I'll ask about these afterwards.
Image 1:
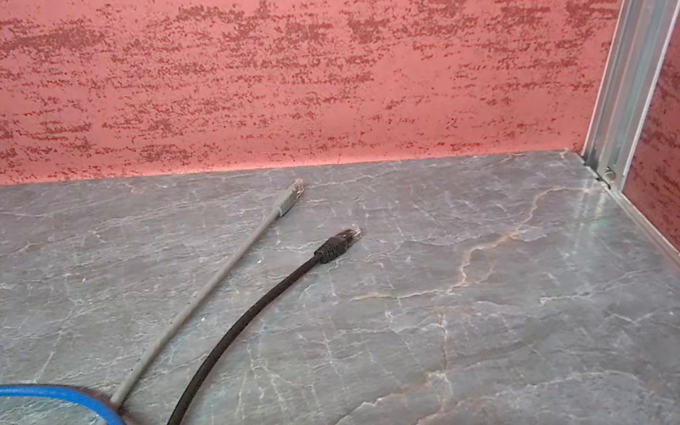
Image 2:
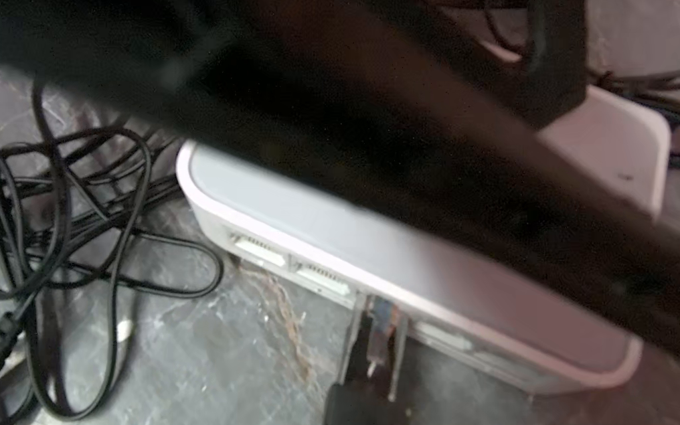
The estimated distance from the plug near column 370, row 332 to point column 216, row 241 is 45 mm.
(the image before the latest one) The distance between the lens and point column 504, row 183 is 412 mm.
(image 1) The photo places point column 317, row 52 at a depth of 435 mm.
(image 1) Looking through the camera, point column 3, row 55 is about 431 mm away.
